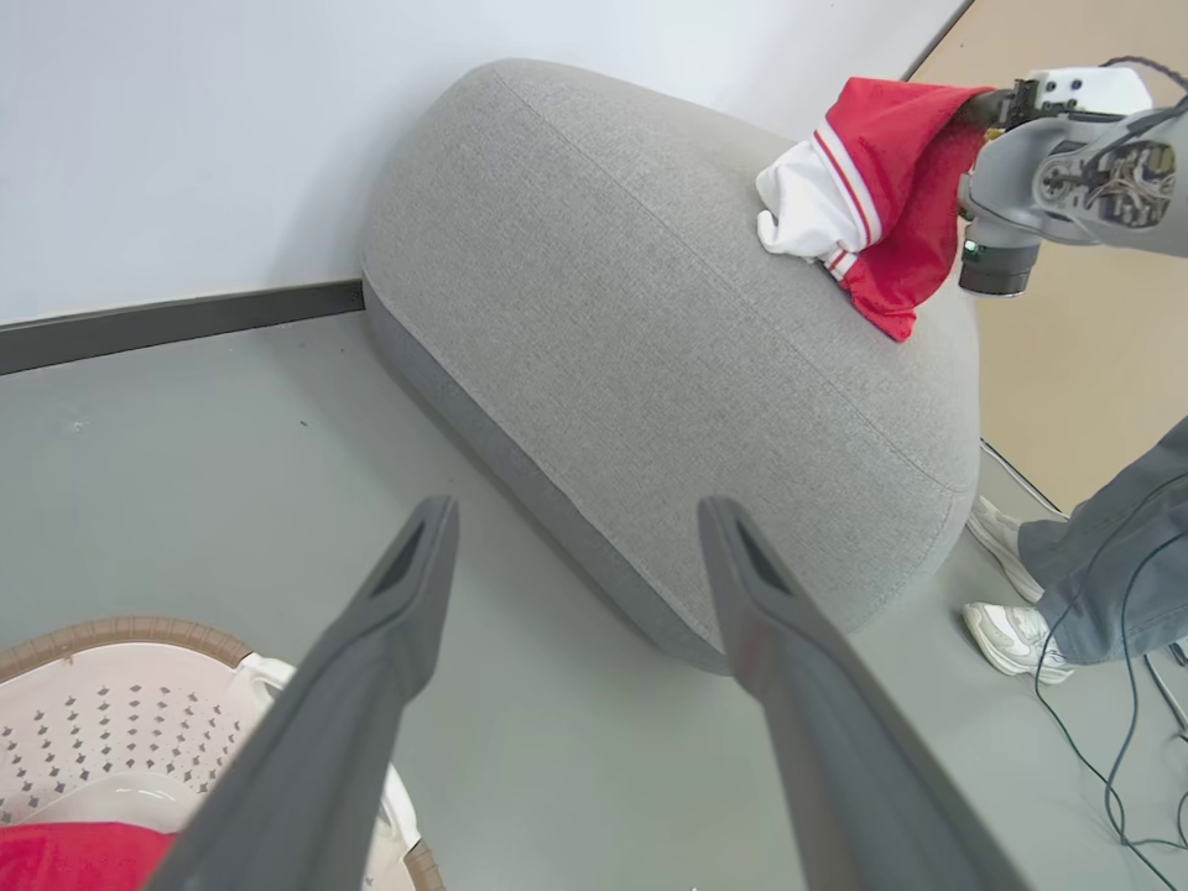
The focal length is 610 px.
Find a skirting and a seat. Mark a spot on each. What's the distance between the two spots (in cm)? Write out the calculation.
Skirting: at (86, 334), depth ≈ 46.5 cm
Seat: at (641, 311), depth ≈ 43.1 cm
Offset across the image ≈ 43.1 cm
Depth offset = 46.5 - 43.1 = 3.4 cm
Total distance = √(offset across the image² + depth offset²) = √(43.1² + 3.4²) = 43.2 cm
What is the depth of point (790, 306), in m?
0.417
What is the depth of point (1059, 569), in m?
1.063
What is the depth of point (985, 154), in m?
0.352
